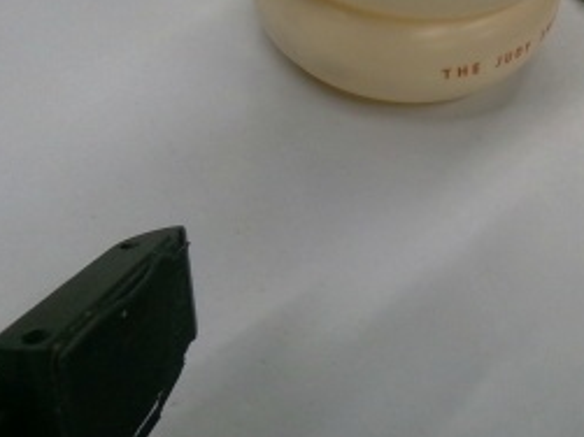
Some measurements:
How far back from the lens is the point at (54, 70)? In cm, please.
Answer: 18.3 cm
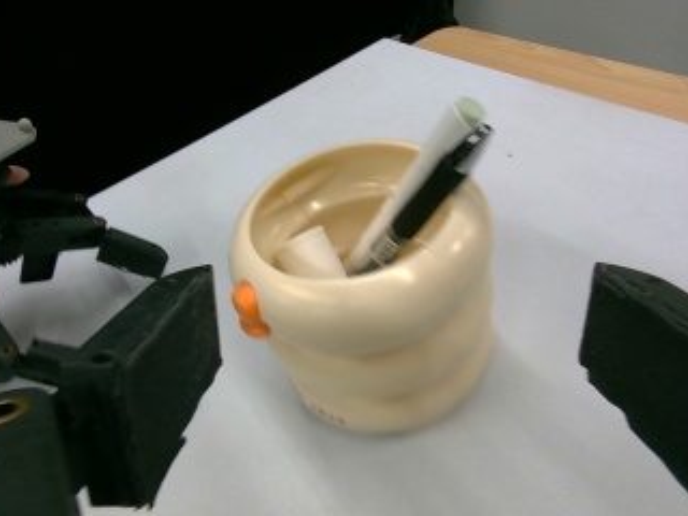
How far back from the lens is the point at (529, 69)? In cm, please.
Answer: 44.1 cm
